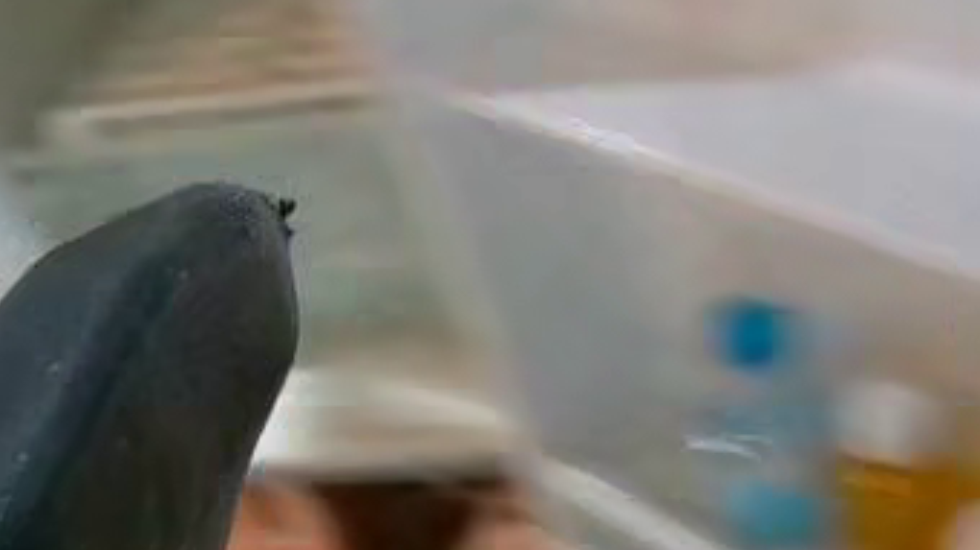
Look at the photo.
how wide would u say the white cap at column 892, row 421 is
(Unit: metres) ~0.031 metres
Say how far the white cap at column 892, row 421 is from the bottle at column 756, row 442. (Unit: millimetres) ~67 millimetres
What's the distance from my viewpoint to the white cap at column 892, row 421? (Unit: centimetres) ~45.1 centimetres
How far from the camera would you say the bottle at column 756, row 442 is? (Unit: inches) ~19.6 inches
